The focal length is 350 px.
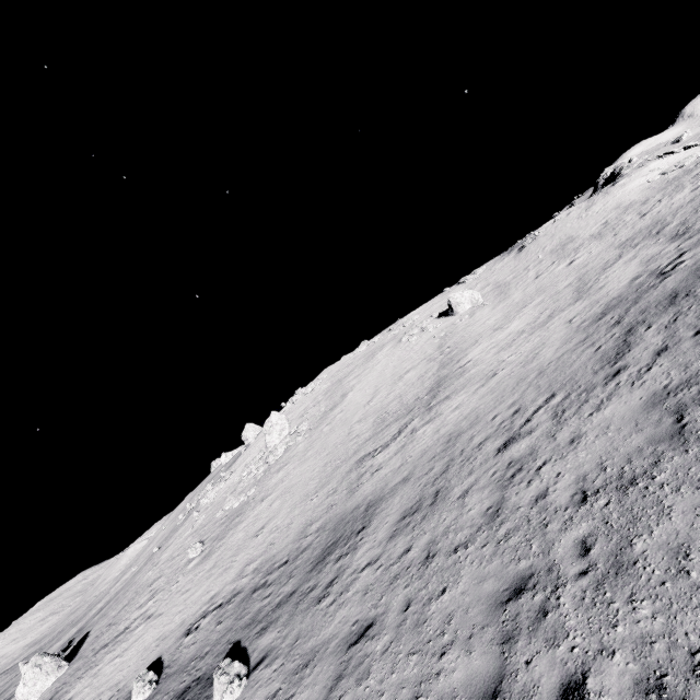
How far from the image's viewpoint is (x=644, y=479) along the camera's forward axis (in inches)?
258

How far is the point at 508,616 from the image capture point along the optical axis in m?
6.04

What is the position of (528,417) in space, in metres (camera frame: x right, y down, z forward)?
(6.10, 2.29, 11.94)

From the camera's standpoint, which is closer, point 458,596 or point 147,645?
point 458,596

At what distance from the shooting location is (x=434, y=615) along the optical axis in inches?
284

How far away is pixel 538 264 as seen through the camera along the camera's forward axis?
111ft

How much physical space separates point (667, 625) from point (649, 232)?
2467cm

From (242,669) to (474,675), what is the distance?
7804mm

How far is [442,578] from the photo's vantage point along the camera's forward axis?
8.01 m

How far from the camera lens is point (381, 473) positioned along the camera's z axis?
17.0 metres

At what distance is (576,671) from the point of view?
465 cm

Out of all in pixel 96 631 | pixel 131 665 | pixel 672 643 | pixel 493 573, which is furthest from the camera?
pixel 96 631

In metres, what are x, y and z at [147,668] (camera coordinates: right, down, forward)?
(-8.99, 14.12, 15.50)

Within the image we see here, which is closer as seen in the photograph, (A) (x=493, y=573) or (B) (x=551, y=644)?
(B) (x=551, y=644)

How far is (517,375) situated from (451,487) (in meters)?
7.07

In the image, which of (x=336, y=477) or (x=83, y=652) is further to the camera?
(x=83, y=652)

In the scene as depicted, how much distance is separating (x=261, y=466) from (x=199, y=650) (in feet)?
66.5

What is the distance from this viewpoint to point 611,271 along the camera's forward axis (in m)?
19.8

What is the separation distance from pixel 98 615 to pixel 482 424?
45.6m

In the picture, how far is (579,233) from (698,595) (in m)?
37.7

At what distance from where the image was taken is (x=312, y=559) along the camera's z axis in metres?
14.0

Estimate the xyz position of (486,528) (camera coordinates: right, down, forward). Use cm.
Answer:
(329, 432, 845)

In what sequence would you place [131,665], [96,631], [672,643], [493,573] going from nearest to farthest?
[672,643]
[493,573]
[131,665]
[96,631]
